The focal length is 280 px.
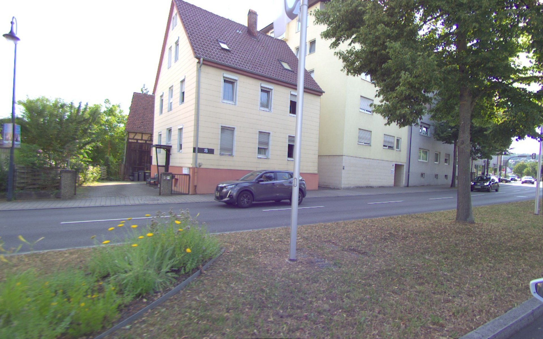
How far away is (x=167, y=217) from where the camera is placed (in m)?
8.29

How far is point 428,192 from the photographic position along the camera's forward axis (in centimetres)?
2066

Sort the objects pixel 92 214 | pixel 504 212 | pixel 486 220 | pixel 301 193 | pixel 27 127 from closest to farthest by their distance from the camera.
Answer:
pixel 486 220
pixel 92 214
pixel 504 212
pixel 301 193
pixel 27 127

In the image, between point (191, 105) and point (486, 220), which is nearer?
point (486, 220)

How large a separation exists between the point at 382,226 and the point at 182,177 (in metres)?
12.0

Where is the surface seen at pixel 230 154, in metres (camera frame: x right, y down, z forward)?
(-2.49, -0.96, 16.29)

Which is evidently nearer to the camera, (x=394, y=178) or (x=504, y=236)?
(x=504, y=236)

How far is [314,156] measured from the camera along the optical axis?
66.6 ft

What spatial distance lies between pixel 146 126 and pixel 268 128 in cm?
1743

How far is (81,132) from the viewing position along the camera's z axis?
664 inches

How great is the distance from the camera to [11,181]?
1117 cm

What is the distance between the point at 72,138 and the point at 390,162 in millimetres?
25256

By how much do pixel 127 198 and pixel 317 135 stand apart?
518 inches

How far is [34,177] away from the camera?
13.1m

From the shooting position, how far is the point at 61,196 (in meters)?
11.8

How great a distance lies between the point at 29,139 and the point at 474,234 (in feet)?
62.0

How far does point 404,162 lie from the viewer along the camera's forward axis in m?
28.5

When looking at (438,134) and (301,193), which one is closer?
(301,193)

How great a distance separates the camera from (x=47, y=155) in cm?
1501

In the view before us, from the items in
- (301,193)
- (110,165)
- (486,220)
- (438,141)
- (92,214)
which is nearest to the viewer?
(486,220)

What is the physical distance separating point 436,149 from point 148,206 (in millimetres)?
33372

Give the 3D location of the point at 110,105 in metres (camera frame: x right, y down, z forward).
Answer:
(-20.22, -7.83, 34.48)

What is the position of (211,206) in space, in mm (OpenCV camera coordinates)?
(-2440, 1313, 10855)
